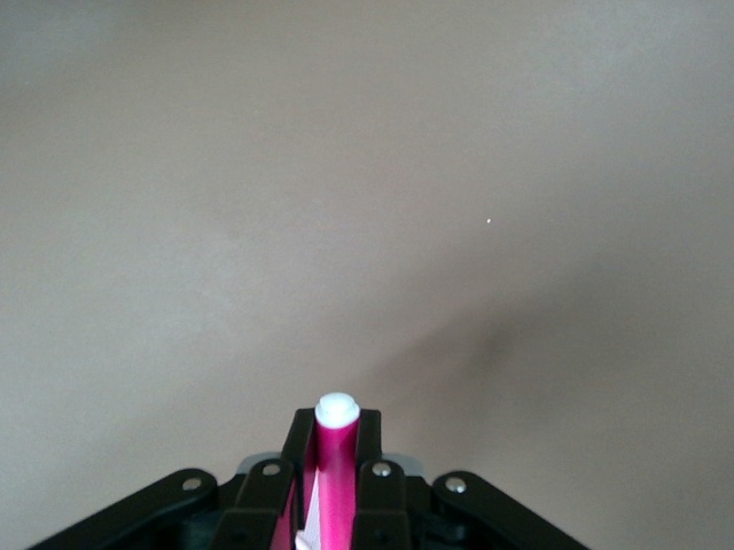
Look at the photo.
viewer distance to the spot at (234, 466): 13.7 in
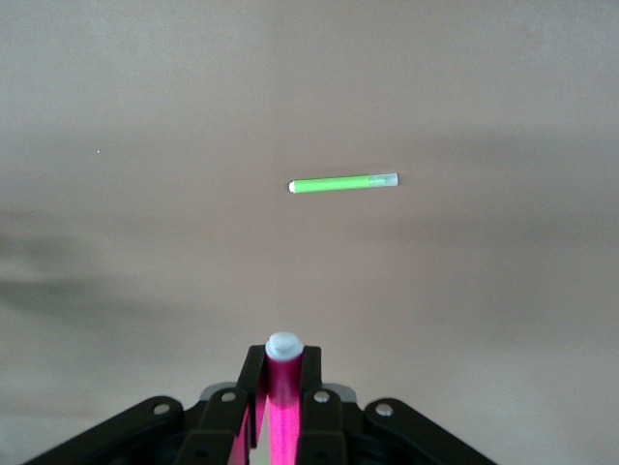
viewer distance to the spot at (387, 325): 21.6 in
